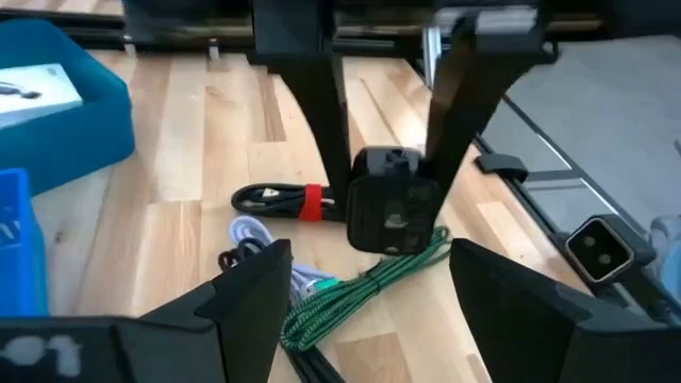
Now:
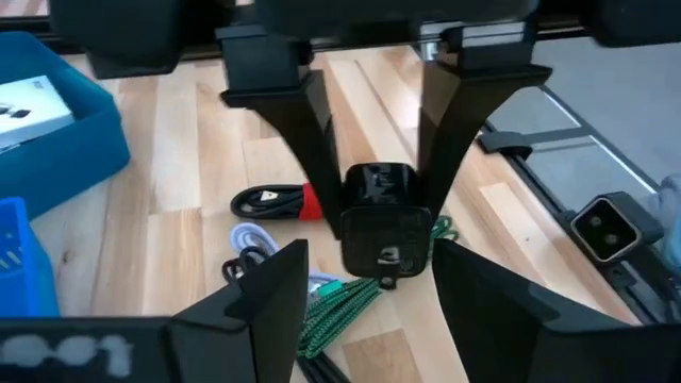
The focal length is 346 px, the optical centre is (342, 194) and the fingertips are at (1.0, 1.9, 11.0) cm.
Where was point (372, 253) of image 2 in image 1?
[379, 222]
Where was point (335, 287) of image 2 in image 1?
[331, 284]
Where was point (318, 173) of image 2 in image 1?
[329, 150]
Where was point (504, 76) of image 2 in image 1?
[516, 53]
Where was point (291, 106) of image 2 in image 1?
[313, 68]
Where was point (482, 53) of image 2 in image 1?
[494, 37]
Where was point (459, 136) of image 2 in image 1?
[469, 118]
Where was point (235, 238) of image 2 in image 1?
[234, 230]
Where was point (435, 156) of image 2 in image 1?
[444, 136]
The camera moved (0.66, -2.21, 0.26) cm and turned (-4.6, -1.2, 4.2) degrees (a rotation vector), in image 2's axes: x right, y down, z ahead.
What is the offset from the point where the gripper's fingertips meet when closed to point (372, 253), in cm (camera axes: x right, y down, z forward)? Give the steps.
Match in image 1: (379, 222)
Lens distortion: small
Corrected for the turn = (379, 222) rotated by (4.6, 1.2, -4.2) degrees = (387, 191)
Disparity in y = 191 - 253 = -62 px
Pixels from centre = 191 - 194 = -3 px
Depth = (focal length * move down - pixels from centre * move ahead) / disparity = (346 * (-2.21) - (-3) * 0.26) / (-62) = (-764.66 - (-0.78)) / (-62) = -763.88 / (-62) = 12.3 cm
Right of the camera = (x - centre x) * depth / focal length = (372 - 342) * 12.3 / 346 = 1.1 cm
Down from the camera = (y - centre y) * depth / focal length = (253 - 194) * 12.3 / 346 = 2.1 cm
From the fingertips = (right, down, depth) - fingertips = (1.1, 2.1, 12.3) - (1.0, 1.9, 11.0) = (0.1, 0.2, 1.3) cm
Between the fingers? maybe
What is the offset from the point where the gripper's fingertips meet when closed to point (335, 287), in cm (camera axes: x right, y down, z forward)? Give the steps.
Match in image 1: (331, 284)
Lens distortion: small
Corrected for the turn = (331, 284) rotated by (4.6, 1.2, -4.2) degrees = (344, 255)
Disparity in y = 255 - 287 = -32 px
Pixels from centre = 255 - 194 = 61 px
Depth = (focal length * move down - pixels from centre * move ahead) / disparity = (346 * (-2.21) - 61 * 0.26) / (-32) = (-764.66 - 15.86) / (-32) = -780.52 / (-32) = 24.4 cm
Right of the camera = (x - centre x) * depth / focal length = (335 - 342) * 24.4 / 346 = -0.5 cm
Down from the camera = (y - centre y) * depth / focal length = (287 - 194) * 24.4 / 346 = 6.6 cm
From the fingertips = (right, down, depth) - fingertips = (-0.5, 6.6, 24.4) - (1.0, 1.9, 11.0) = (-1.5, 4.7, 13.4) cm
Between the fingers? no
